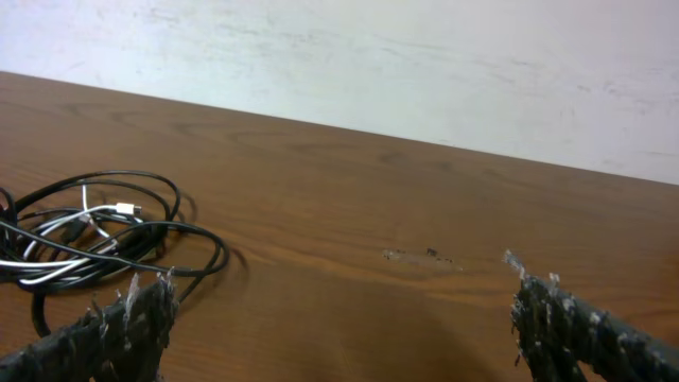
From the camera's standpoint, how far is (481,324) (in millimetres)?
292

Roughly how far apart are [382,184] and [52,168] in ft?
1.365

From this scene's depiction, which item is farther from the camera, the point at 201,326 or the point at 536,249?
the point at 536,249

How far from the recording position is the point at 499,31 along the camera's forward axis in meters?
0.500

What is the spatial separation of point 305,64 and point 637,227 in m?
0.530

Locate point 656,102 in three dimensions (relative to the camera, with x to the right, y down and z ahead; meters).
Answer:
(0.480, -0.130, 0.512)

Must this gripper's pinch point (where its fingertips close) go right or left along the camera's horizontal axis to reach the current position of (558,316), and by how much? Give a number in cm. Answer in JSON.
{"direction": "right", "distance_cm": 5.0}

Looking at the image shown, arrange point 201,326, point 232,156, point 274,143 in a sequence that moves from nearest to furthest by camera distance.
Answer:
point 201,326 < point 232,156 < point 274,143

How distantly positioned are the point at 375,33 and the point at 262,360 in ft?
1.558

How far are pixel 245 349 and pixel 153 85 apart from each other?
568 millimetres

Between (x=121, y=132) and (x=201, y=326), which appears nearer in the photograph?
(x=201, y=326)

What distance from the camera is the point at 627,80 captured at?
0.504 m

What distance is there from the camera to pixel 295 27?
544mm

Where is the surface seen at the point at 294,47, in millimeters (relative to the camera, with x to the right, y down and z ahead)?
(-68, -232, 561)

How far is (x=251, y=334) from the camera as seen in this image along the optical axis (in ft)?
0.862

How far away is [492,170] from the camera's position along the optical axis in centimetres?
54.1

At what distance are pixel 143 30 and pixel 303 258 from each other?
20.46 inches

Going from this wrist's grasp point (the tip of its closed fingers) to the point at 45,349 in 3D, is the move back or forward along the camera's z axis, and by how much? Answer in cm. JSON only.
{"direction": "back", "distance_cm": 3.4}

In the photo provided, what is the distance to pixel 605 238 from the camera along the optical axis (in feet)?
1.369

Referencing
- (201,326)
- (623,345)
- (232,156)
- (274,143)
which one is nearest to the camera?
(623,345)

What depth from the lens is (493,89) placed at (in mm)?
543

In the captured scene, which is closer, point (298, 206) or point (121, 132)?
point (298, 206)

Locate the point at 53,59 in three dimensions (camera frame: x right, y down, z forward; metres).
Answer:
(-0.536, -0.245, 0.647)

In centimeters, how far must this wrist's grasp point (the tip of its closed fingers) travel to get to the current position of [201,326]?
21.1

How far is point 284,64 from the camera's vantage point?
578 millimetres

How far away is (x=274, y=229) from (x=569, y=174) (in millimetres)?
492

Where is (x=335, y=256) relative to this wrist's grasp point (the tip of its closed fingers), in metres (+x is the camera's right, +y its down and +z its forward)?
(0.000, 0.032, 0.249)
